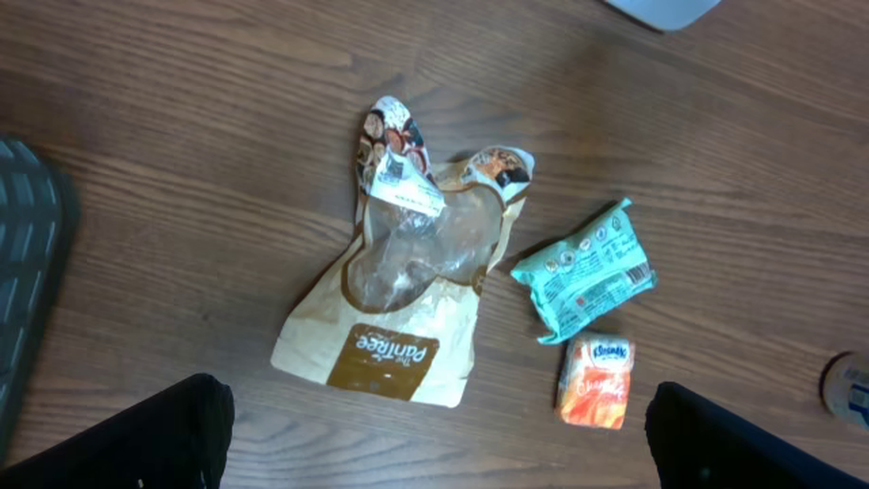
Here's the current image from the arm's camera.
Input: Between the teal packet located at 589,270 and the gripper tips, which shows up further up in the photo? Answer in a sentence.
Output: In the photo, the teal packet located at 589,270 appears further up.
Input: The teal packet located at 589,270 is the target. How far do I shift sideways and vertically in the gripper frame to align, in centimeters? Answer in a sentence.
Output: The sideways and vertical offset from the gripper's axis to the teal packet located at 589,270 is 12.3cm to the right and 10.0cm down.
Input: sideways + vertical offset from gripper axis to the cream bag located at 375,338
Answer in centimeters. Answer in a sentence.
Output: The alignment correction needed for the cream bag located at 375,338 in the end effector's frame is 4.3cm to the left and 12.4cm down.
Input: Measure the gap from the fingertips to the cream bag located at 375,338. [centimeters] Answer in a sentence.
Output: The cream bag located at 375,338 lies roughly 22.3cm from the fingertips.
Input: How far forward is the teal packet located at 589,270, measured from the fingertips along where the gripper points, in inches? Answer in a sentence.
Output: The along-axis distance from the fingertips to the teal packet located at 589,270 works out to 9.3in.
